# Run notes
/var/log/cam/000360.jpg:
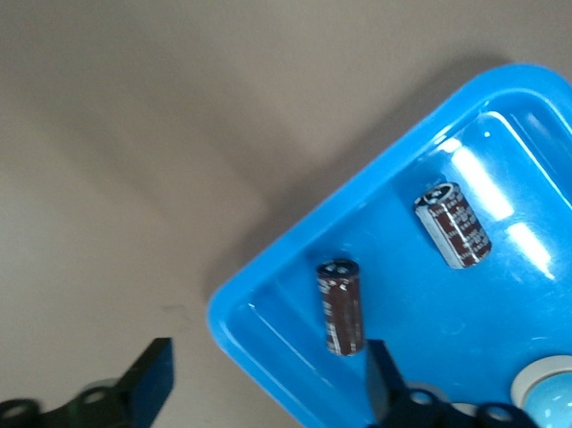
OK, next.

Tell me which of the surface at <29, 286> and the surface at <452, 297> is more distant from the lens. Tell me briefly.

the surface at <29, 286>

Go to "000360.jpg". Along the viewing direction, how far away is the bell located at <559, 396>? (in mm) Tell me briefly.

Approximately 243 millimetres.

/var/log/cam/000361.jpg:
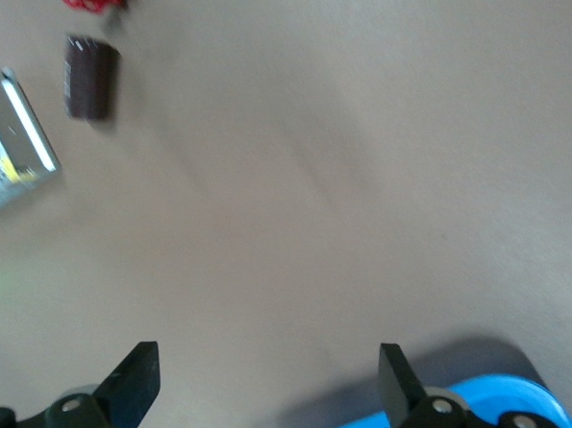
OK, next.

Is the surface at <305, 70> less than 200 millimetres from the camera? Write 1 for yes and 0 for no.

0

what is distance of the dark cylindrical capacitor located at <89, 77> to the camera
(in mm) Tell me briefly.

Roughly 293 millimetres.

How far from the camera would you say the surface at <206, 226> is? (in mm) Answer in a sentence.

It's about 315 millimetres away.

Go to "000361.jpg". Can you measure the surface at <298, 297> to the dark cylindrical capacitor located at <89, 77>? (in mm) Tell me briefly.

About 240 millimetres apart.

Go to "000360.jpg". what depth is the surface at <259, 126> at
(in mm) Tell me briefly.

Around 247 millimetres.

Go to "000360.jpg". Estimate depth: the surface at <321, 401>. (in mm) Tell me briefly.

Close to 285 millimetres.

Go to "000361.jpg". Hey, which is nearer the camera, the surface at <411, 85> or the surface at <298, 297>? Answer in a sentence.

I'd say the surface at <411, 85>.

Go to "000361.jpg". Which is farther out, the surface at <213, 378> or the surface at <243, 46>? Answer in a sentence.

It would be the surface at <213, 378>.

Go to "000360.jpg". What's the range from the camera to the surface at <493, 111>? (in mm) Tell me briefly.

Somewhere near 219 millimetres.

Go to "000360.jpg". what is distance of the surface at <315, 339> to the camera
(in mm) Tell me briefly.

288 millimetres, roughly.

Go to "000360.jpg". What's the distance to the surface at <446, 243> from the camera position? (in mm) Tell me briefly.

221 millimetres, roughly.

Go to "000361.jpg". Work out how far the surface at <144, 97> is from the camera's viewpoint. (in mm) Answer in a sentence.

It's 305 millimetres away.

